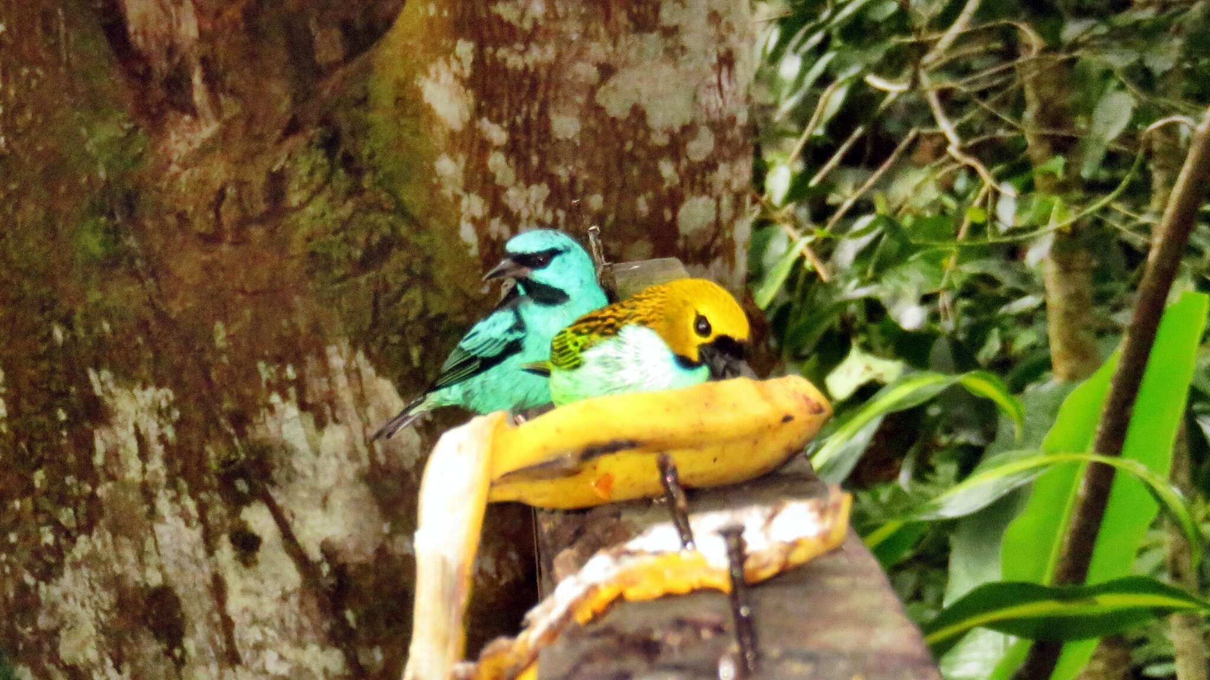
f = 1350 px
Which lies at the greater depth: the nail in wood at column 741, row 599 or the ripe banana at column 647, row 431? the ripe banana
is the spot at column 449, row 571 behind the spot at column 599, row 480 depth-wise
Reply YES or NO. NO
Work out how far the spot at column 784, row 419 is from the camera's viewpoint. (in inches) 22.2 inches
What distance is the spot at column 686, row 371 from the camera at in inches? 24.8 inches
